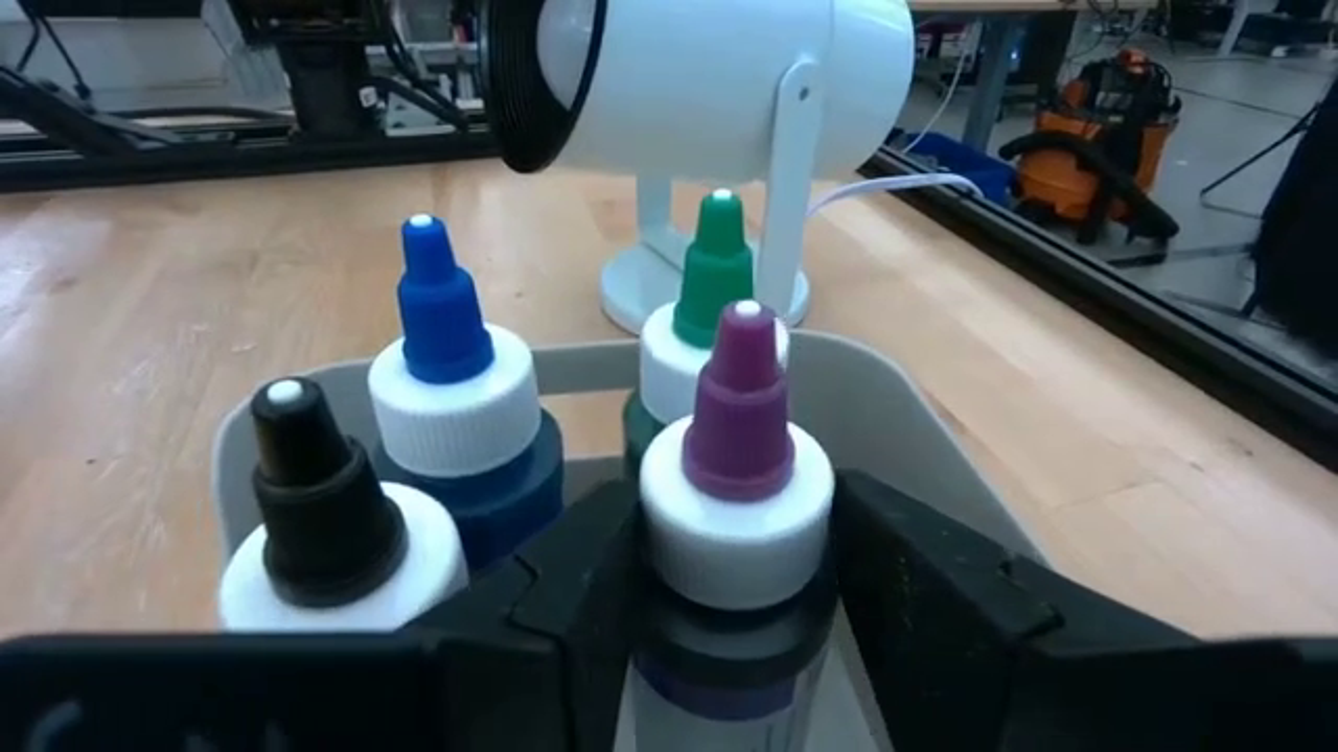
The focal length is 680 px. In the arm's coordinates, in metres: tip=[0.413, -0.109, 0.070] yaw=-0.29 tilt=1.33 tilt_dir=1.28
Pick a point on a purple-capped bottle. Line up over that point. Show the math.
Purple-capped bottle: pixel (736, 471)
Going straight down, the gripper lands at: (738, 494)
Gap right in the image: about -0.002 m
Gap up in the image: about -0.012 m, ignoring height (the point only appears above the landing spot because of the viewpoint)
Image right, in the arm's axes = (cos(yaw), sin(yaw)) = (cos(-0.29), sin(-0.29)) = (0.958, -0.286)
Image up, in the arm's axes = (-sin(yaw), cos(yaw)) = (0.286, 0.958)
Move = gap right * image right + gap up * image up = -0.002 * (0.958, -0.286) + (-0.012) * (0.286, 0.958) = (-0.005, -0.011) m
Target = tip + move = (0.413, -0.109) + (-0.005, -0.011) = (0.408, -0.120) m
Length of the move = sqrt((-0.005)^2 + (-0.011)^2) = 0.012 m
Lined up before the move (within 0.02 m)? 0.012 < 0.02, so yes
